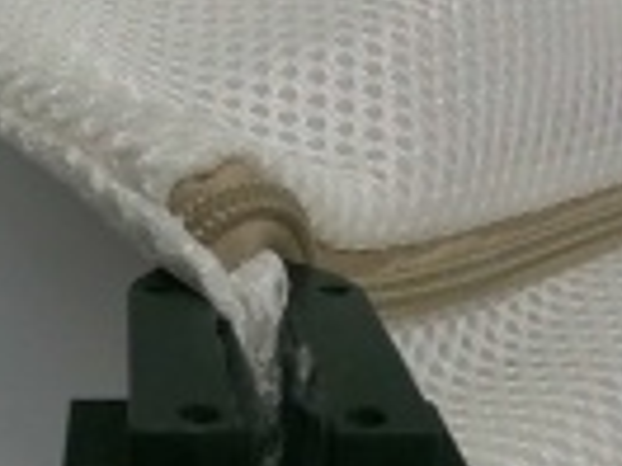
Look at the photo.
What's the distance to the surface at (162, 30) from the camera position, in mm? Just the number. 159
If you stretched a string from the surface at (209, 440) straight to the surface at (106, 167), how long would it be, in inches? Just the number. 2
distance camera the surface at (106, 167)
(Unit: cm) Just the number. 12
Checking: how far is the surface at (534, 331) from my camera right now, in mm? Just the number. 164
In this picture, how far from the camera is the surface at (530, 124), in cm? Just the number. 18
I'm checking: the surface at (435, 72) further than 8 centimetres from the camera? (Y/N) Y
